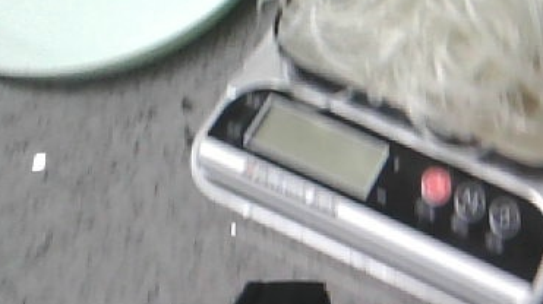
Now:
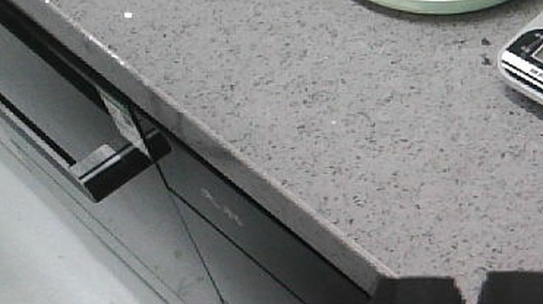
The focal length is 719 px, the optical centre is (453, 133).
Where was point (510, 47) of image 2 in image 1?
[212, 128]
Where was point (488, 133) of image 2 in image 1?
[202, 276]
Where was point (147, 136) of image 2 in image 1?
out of view
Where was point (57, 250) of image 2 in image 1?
out of view
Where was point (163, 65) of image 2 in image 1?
out of view
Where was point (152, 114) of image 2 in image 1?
out of view
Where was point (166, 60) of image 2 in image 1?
out of view
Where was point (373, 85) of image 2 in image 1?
[17, 228]
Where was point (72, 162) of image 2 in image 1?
out of view
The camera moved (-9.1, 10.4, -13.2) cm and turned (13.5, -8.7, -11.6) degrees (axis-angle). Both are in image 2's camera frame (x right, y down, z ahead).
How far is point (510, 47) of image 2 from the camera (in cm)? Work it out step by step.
Match in image 1: (212, 128)
Lens distortion: small
Corrected for the turn = (212, 128) rotated by (-13.5, 8.7, 11.6) degrees = (314, 259)
Shift in y = 259 − 47 = 212 px
Pixels from centre = 259 − 133 = 126 px
Depth = (focal length × move down − pixels from centre × move ahead) / shift = (719 × 10.4 − 126 × (-13.2)) / 212 = (7477.6 − (-1663.2)) / 212 = 9140.8 / 212 = 43.1 cm
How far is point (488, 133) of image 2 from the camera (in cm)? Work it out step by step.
Match in image 1: (202, 276)
Lens distortion: small
Corrected for the turn = (202, 276) rotated by (-13.5, 8.7, 11.6) degrees = (265, 407)
Shift in y = 407 − 133 = 274 px
Pixels from centre = 407 − 133 = 274 px
Depth = (focal length × move down − pixels from centre × move ahead) / shift = (719 × 10.4 − 274 × (-13.2)) / 274 = (7477.6 − (-3616.8)) / 274 = 11094.4 / 274 = 40.5 cm
